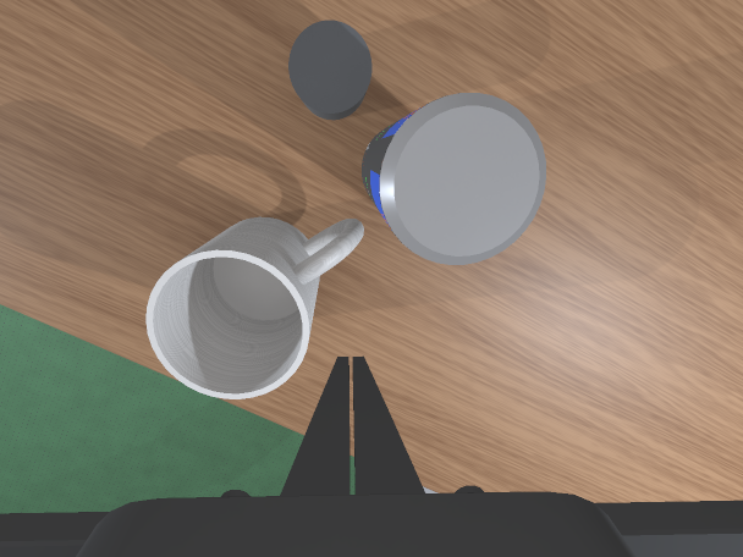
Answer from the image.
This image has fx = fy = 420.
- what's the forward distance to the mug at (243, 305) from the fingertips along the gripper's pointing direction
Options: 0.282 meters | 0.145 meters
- 0.145 meters
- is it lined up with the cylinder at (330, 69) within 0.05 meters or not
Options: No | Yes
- No
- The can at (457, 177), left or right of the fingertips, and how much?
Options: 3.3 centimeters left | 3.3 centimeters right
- 3.3 centimeters right
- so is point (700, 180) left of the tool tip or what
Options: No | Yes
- No
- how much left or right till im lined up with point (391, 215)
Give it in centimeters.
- 1.3 centimeters right
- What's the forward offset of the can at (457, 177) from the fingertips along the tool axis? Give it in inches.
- 0.7 inches
